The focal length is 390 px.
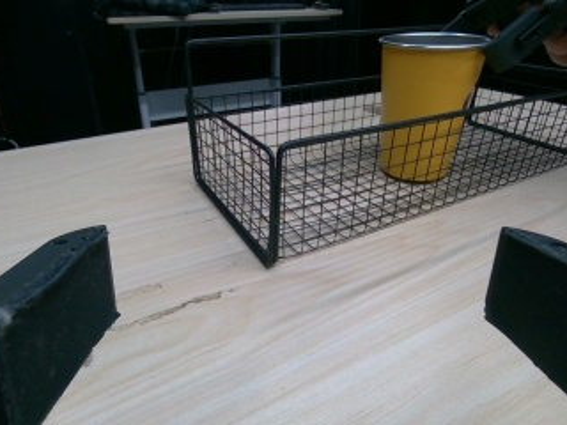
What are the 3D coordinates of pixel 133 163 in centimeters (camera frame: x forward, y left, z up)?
(39.1, 15.5, 5.0)

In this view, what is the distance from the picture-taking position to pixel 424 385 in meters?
0.173

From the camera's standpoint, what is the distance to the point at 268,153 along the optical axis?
0.206 metres

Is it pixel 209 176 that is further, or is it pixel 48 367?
pixel 209 176

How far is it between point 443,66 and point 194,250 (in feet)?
0.744

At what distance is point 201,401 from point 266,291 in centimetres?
7.5

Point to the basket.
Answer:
[245,177]

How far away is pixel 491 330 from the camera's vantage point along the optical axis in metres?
0.201

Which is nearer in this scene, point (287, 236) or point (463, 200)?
point (287, 236)

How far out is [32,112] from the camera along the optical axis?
1541mm

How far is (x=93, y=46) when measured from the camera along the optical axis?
1.520 m

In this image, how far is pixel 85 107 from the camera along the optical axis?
160.1 cm

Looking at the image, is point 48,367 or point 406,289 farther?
point 406,289

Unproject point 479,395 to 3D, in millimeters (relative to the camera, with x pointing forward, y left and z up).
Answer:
(169, -84, -79)

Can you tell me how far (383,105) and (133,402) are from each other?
0.291 meters

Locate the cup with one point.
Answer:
(426,107)

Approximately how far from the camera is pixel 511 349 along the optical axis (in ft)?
0.624

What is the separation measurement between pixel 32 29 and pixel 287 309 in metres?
1.727

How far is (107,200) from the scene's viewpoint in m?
0.320
